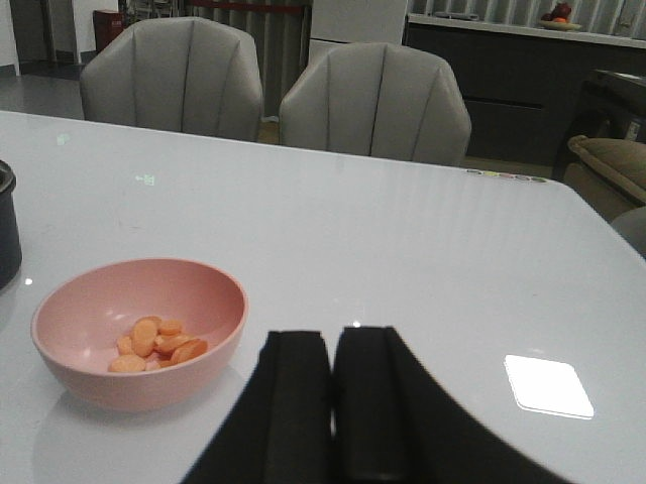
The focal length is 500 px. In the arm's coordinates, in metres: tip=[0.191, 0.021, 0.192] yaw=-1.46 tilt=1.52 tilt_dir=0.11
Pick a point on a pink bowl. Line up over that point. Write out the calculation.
Pink bowl: pixel (79, 322)
Spot straight below the gripper: (333, 366)
Error right in the image ~ -0.167 m
Error up in the image ~ 0.198 m
Image right, in the arm's axes = (cos(yaw), sin(yaw)) = (cos(-1.46), sin(-1.46)) = (0.111, -0.994)
Image up, in the arm's axes = (-sin(yaw), cos(yaw)) = (0.994, 0.111)
Move = error right * image right + error up * image up = -0.167 * (0.111, -0.994) + 0.198 * (0.994, 0.111) = (0.178, 0.188) m
Target = tip + move = (0.191, 0.021) + (0.178, 0.188) = (0.369, 0.209) m
Distance to move = sqrt(0.178**2 + 0.188**2) = 0.259 m
Lined up before the move (within 0.02 m)? 0.259 >= 0.02, so no
